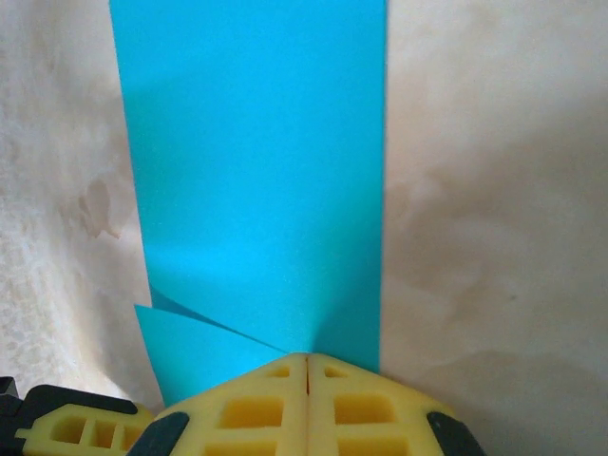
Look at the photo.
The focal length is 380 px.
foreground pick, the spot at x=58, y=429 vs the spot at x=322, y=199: The spot at x=322, y=199.
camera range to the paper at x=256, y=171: 0.096 m.
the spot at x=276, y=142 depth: 0.090 m.
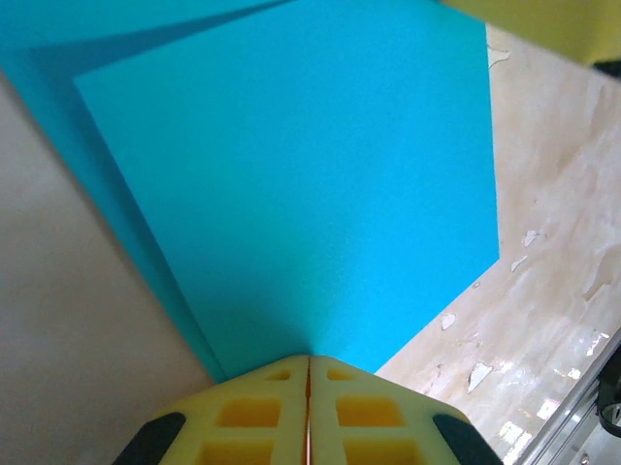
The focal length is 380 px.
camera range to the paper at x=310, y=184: 0.079 m.
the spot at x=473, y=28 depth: 0.091 m.
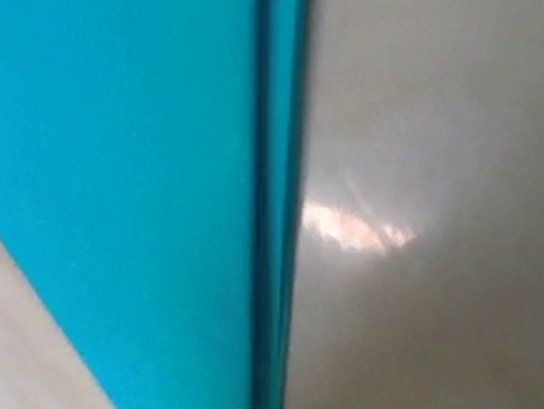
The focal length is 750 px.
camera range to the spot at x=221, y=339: 0.084 m.
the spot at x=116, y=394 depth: 0.101 m.
